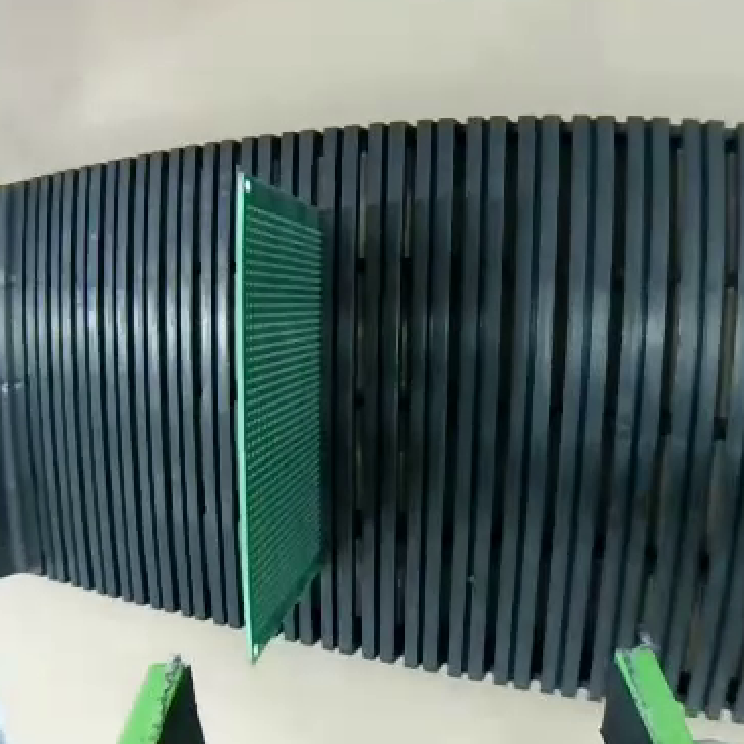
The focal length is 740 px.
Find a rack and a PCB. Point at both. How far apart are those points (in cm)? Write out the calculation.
Rack: at (612, 419), depth ≈ 21.0 cm
PCB: at (281, 438), depth ≈ 20.2 cm
Gap across the image ≈ 9.5 cm
Depth gap = 21.0 - 20.2 = 0.8 cm
Distance = √(gap across the image² + depth gap²) = √(9.5² + 0.8²) = 9.5 cm
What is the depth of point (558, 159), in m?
0.197
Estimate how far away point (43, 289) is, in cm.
27.4
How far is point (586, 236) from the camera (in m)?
0.199
